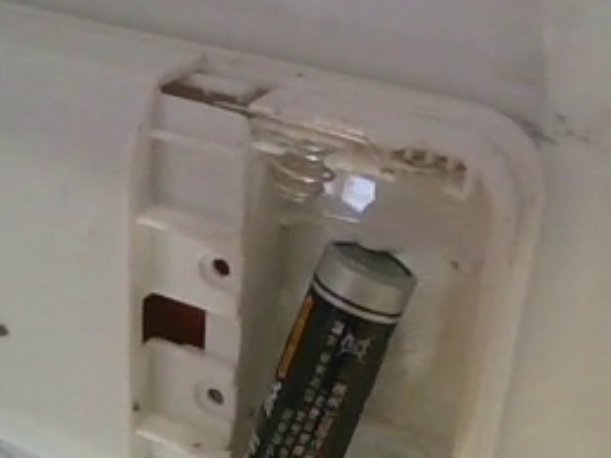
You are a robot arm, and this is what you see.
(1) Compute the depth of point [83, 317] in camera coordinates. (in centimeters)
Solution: ~9.9 centimeters
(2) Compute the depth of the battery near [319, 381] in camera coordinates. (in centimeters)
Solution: ~9.0 centimeters
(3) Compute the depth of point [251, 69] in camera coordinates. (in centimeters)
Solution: ~9.5 centimeters
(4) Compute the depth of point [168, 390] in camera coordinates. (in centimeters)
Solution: ~10.0 centimeters
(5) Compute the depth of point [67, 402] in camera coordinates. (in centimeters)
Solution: ~10.5 centimeters
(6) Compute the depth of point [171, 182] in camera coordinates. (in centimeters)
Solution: ~8.9 centimeters
